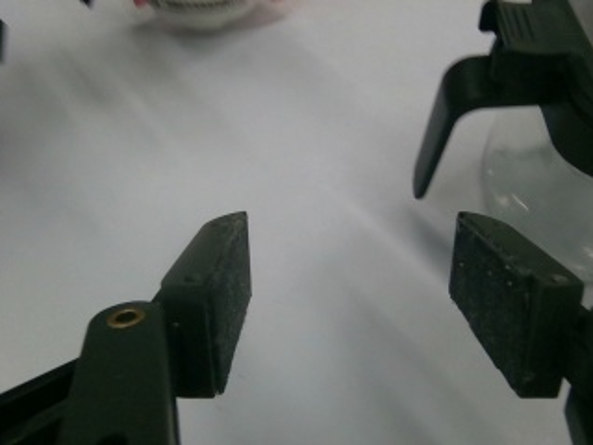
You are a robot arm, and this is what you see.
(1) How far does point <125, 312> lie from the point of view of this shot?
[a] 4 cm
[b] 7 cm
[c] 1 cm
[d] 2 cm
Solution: [b] 7 cm
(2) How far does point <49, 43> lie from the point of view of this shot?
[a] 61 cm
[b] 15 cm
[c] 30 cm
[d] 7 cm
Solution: [c] 30 cm
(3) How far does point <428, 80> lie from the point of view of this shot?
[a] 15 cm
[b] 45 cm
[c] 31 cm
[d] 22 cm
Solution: [d] 22 cm
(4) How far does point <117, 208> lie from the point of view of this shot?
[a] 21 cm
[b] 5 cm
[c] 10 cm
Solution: [a] 21 cm
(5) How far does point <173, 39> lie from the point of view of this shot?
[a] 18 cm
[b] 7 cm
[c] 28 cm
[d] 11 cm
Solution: [c] 28 cm
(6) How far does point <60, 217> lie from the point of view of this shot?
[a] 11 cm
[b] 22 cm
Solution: [b] 22 cm
